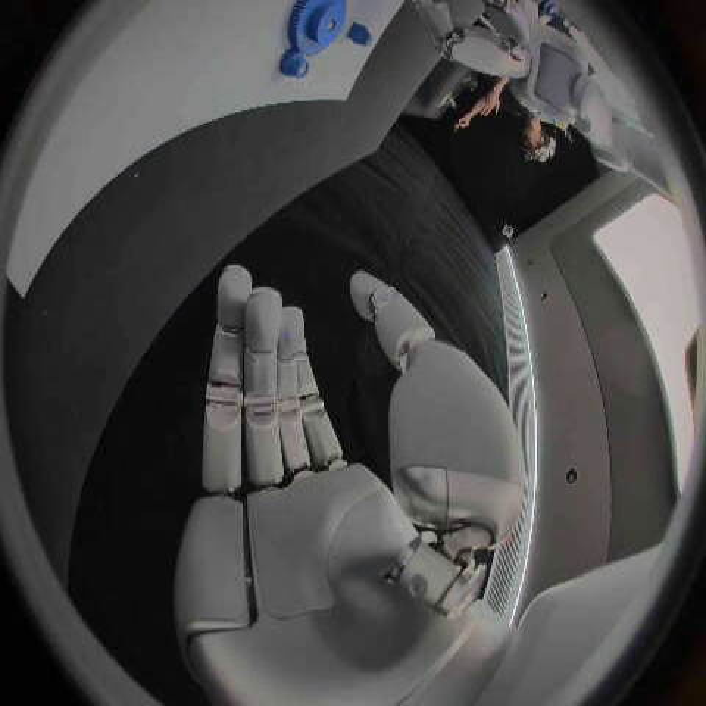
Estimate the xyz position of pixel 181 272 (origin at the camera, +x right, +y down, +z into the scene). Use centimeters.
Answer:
(-20.3, -7.8, 18.6)

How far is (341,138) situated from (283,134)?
0.711 feet

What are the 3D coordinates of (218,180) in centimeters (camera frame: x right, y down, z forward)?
(-13.3, -14.3, 15.1)

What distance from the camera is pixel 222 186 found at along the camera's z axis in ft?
0.53

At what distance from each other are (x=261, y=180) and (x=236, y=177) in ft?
0.19

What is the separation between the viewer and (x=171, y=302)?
196 millimetres

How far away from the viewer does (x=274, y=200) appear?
0.30 m

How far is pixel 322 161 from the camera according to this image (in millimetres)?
344

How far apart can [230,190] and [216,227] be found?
4.5 cm

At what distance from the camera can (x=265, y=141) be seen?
0.17 metres

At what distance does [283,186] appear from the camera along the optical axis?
28.6 cm

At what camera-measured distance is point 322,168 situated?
37.2cm

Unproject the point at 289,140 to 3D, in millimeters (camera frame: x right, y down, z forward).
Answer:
(-78, -228, 203)

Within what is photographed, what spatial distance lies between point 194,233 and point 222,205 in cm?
4.3

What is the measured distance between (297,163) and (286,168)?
0.03 m

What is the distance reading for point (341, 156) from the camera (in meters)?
0.41

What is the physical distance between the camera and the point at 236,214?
22.3 cm
